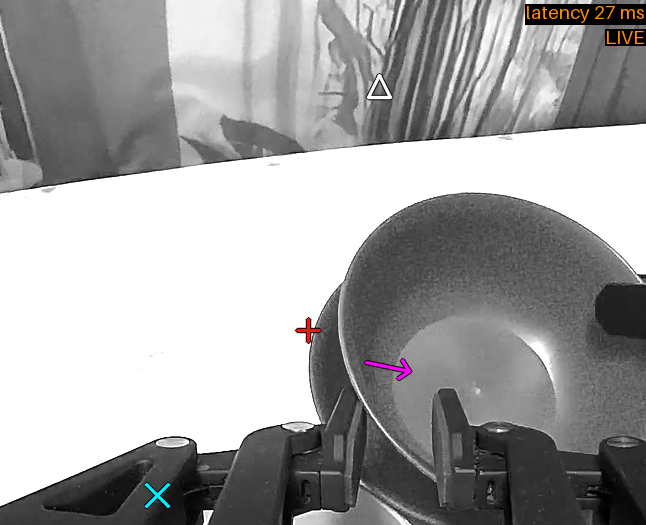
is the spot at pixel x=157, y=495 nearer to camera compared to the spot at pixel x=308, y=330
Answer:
yes
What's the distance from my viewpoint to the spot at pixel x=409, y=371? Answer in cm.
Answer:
~20.2 centimetres
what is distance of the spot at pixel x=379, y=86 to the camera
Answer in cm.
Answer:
~38.4 centimetres
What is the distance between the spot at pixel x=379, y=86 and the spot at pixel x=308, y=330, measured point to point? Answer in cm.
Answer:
~20.4 centimetres
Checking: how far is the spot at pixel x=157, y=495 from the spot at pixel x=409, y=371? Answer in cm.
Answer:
~13.6 centimetres
